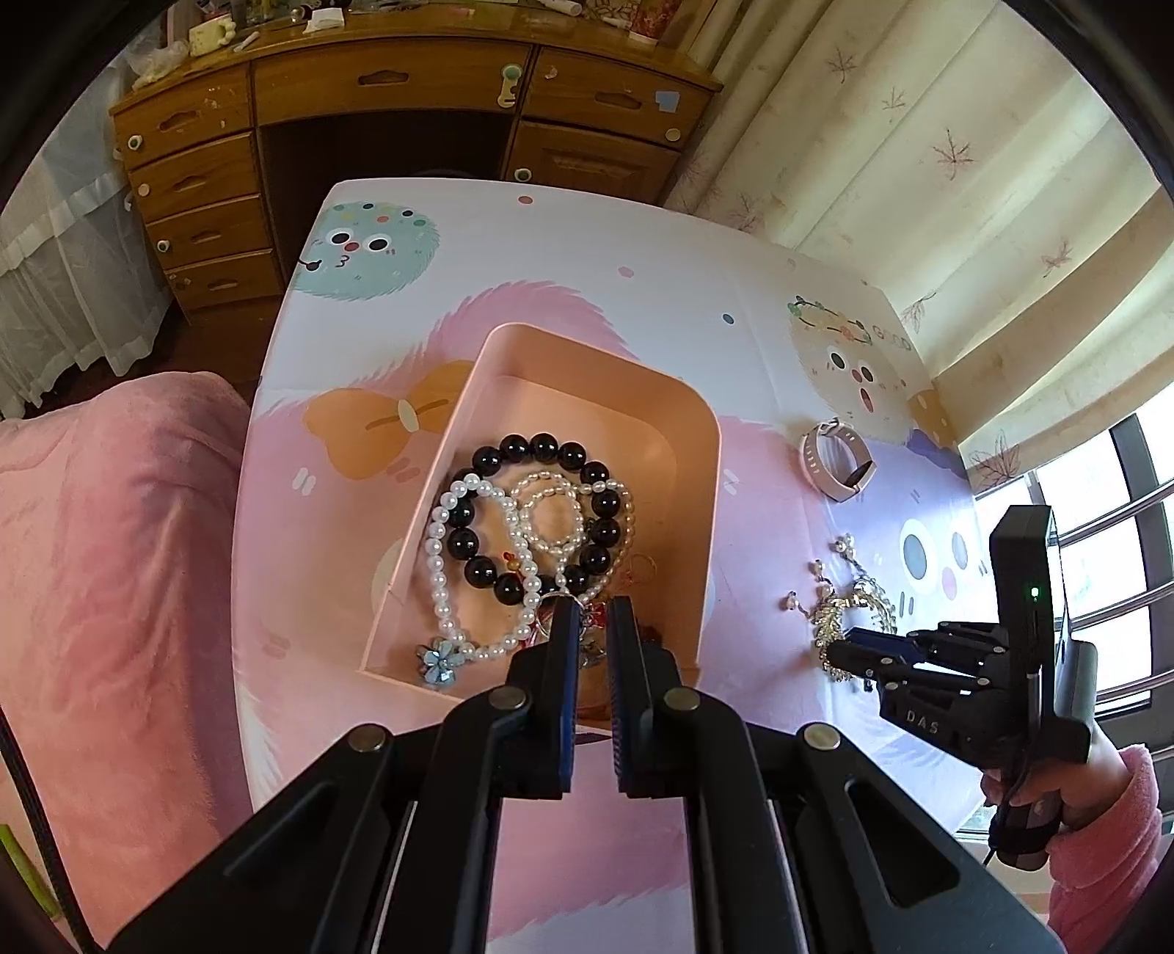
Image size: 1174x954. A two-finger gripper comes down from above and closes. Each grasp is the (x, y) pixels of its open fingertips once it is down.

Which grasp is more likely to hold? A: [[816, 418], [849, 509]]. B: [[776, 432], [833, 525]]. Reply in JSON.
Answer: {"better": "A", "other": "slips"}

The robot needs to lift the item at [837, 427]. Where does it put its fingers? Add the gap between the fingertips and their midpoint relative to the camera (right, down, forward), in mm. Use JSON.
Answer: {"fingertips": [[808, 416], [857, 506]], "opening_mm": 78, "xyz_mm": [189, -28, 306]}

